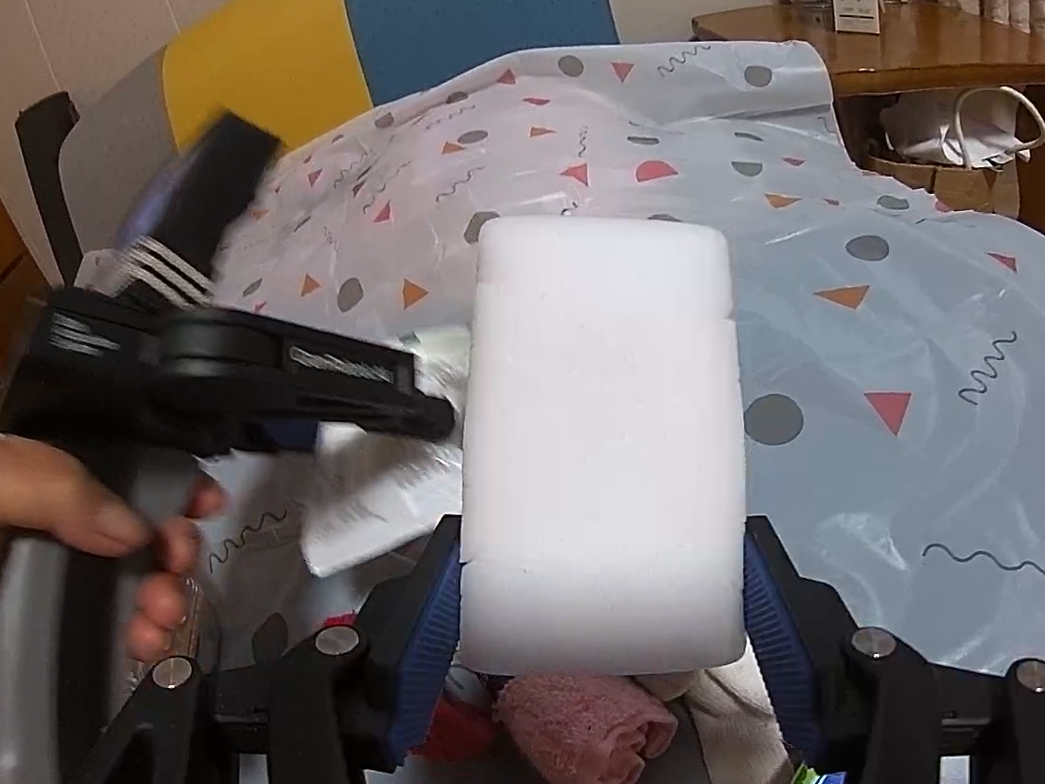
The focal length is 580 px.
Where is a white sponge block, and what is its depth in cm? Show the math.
Location: (602, 430)
Opposite edges: (462, 446), (744, 446)
Size in pixels = 744 - 462 = 282 px
Physical size ~ 5.7 cm
Depth = focal length * physical size / size in pixels = 580 * 5.7 / 282 = 11.7 cm
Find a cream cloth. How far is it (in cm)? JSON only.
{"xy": [740, 735], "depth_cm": 17.4}
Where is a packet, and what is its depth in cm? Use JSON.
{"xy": [374, 497], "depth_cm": 18.7}
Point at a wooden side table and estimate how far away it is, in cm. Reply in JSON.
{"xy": [902, 50], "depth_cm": 63.7}
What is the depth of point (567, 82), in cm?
61.6
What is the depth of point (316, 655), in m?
0.068
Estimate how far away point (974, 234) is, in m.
0.360
